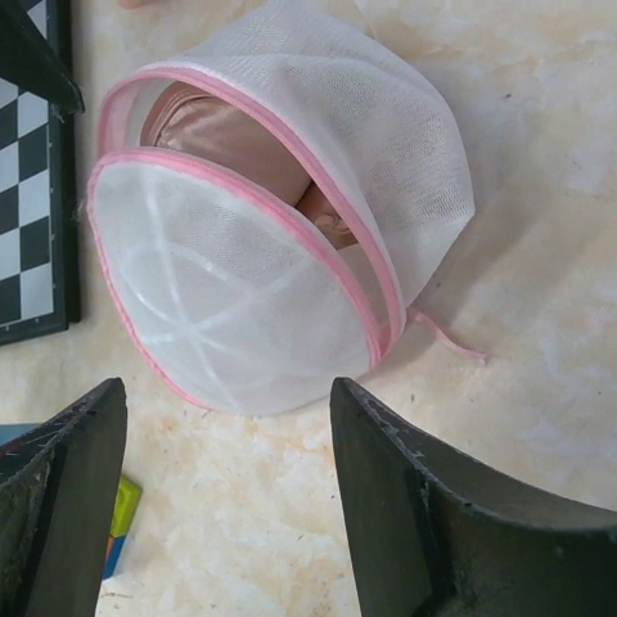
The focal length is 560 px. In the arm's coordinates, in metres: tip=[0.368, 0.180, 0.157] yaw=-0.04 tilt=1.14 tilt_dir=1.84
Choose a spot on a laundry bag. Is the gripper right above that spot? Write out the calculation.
Laundry bag: pixel (278, 321)
Spot straight below the gripper: (394, 398)
Gap right in the image ≈ -0.023 m
Gap up in the image ≈ 0.029 m
Image right, in the arm's axes = (cos(yaw), sin(yaw)) = (cos(-0.04), sin(-0.04)) = (0.999, -0.040)
Image up, in the arm's axes = (-sin(yaw), cos(yaw)) = (0.040, 0.999)
Move = gap right × image right + gap up × image up = -0.023 × (0.999, -0.040) + 0.029 × (0.040, 0.999) = (-0.022, 0.030) m
Goal = tip + move = (0.368, 0.180) + (-0.022, 0.030) = (0.346, 0.210) m
Distance to move = √((-0.022)² + 0.030²) = 0.037 m
Lined up (within 0.02 m)? 0.037 ≥ 0.02, so no
